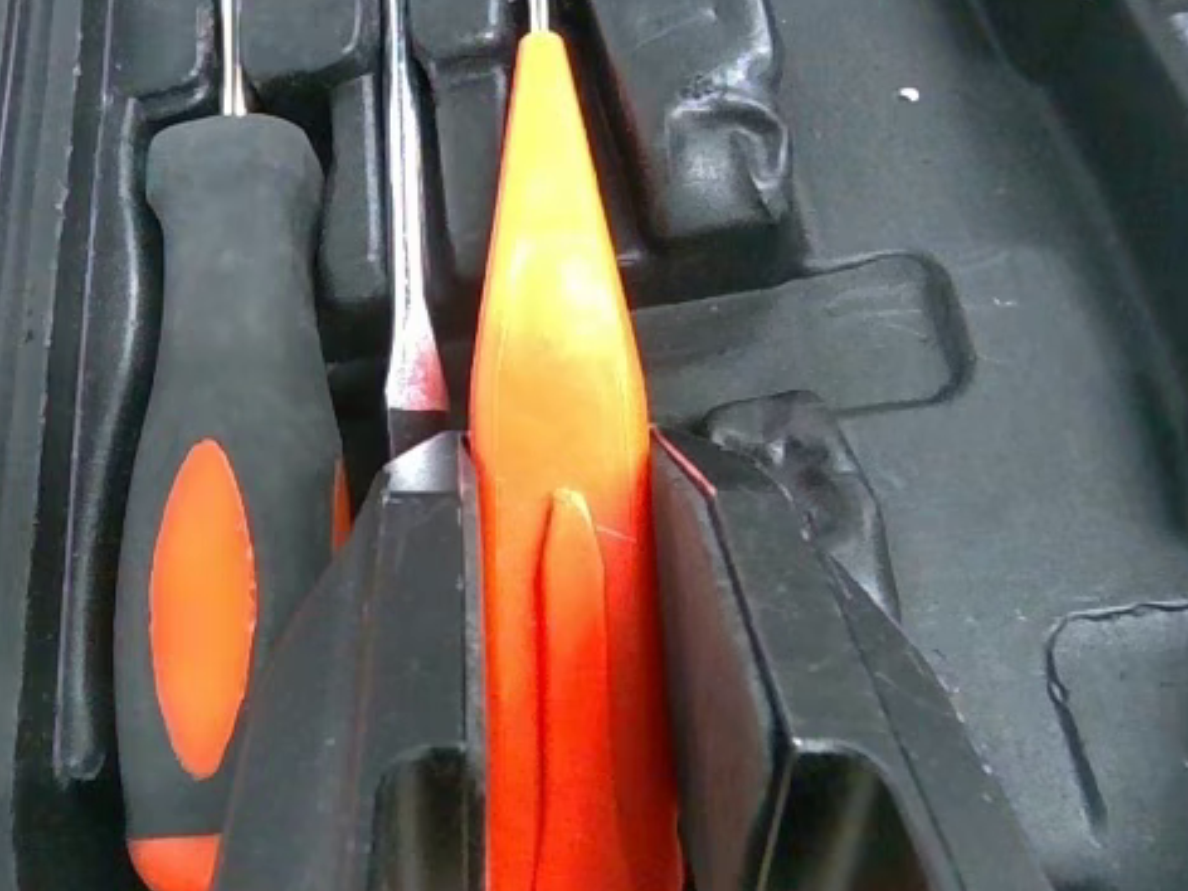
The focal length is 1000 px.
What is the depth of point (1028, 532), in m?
0.103
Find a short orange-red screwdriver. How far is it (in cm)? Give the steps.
Pixel: (557, 313)
Opposite edges: (482, 514), (651, 506)
Span in pixels = √((651 - 482)² + (514 - 506)²) = 169 px
True span ≈ 1.5 cm
Depth = focal length × true span / span in pixels = 1000 × 1.5 / 169 = 8.9 cm
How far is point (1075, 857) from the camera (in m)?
0.093
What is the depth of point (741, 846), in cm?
6.5
